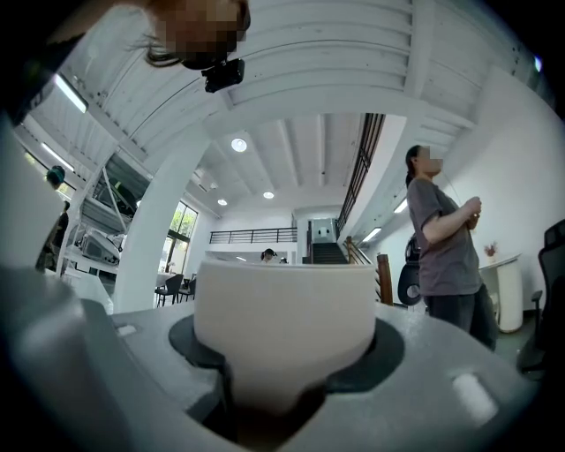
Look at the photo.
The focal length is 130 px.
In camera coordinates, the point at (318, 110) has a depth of 1.07 metres.
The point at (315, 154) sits 6.00 metres from the camera.
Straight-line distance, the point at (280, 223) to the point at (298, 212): 1.43 metres.
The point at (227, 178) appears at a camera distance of 7.13 metres.
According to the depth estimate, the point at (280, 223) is 7.63 metres from the camera.
